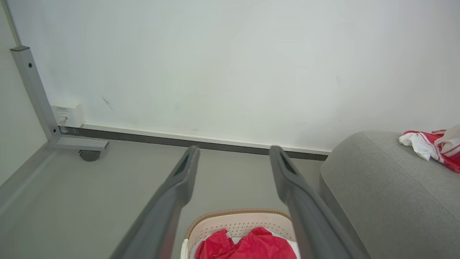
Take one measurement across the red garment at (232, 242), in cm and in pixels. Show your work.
Real span ≈ 20.9 cm
Opposite edges: (201, 242), (288, 242)
Span in the image = 288 − 201 = 87 px
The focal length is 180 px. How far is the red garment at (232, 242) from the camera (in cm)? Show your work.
Distance from the camera = focal length × real span / span in the image = 180 × 20.9 / 87 = 43.2 cm
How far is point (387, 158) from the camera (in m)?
0.485
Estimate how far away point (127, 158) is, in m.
0.703
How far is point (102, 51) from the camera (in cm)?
57.4
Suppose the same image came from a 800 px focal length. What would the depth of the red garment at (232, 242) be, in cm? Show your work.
Distance from the camera = focal length × real span / span in the image = 800 × 20.9 / 87 = 192.2 cm
